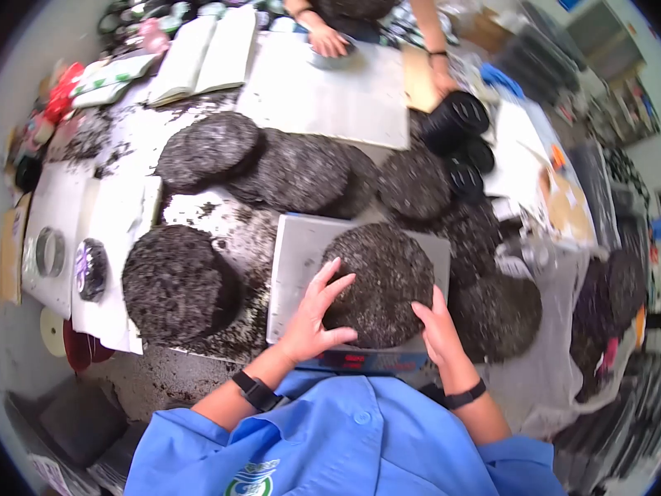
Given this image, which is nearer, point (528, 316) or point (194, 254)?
point (194, 254)

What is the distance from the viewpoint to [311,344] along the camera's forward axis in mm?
325

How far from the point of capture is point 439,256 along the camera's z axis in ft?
1.554

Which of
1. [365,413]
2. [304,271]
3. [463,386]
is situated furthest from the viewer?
[304,271]

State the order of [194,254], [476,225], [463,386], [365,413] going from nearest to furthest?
[365,413]
[463,386]
[194,254]
[476,225]

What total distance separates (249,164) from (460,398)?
648 mm

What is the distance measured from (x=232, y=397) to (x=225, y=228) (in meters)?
0.437

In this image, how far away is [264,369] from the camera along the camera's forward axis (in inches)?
12.30

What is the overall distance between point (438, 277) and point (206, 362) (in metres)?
1.194

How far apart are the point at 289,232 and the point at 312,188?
0.170 m

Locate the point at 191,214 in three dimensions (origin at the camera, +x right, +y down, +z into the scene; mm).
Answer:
(-372, -92, 601)

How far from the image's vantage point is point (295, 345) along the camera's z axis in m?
0.331

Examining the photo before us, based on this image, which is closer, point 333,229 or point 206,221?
point 333,229

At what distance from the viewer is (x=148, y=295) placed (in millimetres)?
336

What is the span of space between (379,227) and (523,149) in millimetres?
733

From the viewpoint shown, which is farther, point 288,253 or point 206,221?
point 206,221

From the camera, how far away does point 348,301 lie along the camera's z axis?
1.277 feet

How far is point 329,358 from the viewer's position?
47.4 cm

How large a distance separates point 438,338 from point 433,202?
41.5 centimetres

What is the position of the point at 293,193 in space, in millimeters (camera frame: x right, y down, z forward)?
(-84, -124, 566)

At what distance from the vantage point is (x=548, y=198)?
0.576 meters

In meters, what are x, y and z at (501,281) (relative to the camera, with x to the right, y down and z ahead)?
(0.394, 0.074, 0.488)

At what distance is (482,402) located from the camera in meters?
0.269
